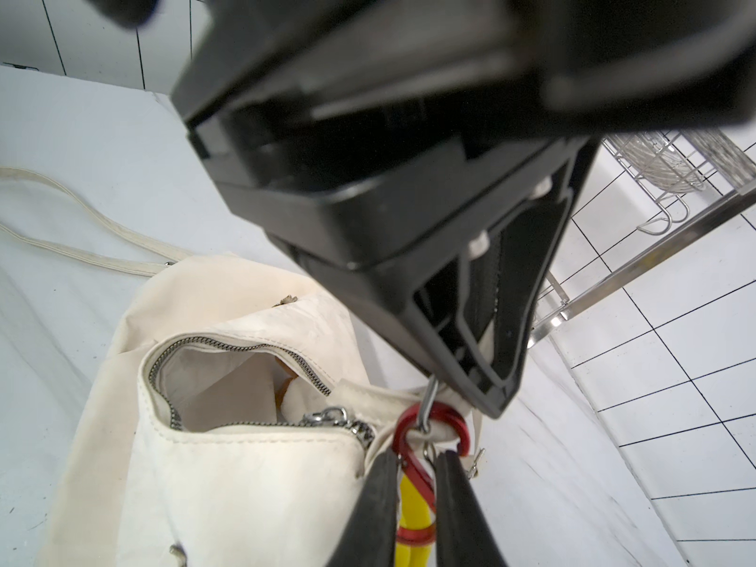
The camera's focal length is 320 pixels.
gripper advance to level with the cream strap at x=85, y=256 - 0.21m
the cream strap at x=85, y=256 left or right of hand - left
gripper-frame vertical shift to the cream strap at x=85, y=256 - down by 0.02m
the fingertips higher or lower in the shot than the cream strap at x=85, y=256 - lower
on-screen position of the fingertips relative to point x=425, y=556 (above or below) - above
